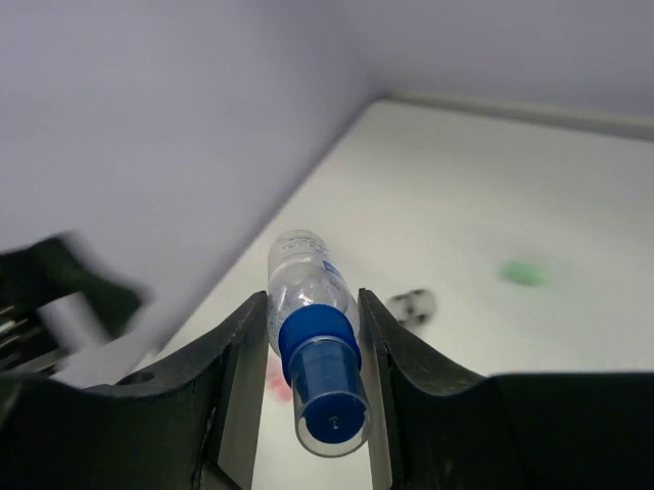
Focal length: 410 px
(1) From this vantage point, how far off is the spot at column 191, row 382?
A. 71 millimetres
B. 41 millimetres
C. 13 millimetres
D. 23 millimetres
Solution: A
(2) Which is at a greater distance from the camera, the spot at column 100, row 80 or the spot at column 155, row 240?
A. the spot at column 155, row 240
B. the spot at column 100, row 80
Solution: A
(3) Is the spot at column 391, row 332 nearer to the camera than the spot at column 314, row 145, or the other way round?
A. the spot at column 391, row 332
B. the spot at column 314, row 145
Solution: A
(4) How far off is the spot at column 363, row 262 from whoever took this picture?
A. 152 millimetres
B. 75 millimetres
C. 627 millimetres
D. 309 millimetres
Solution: C
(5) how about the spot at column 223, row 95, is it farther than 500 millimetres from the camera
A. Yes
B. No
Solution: A
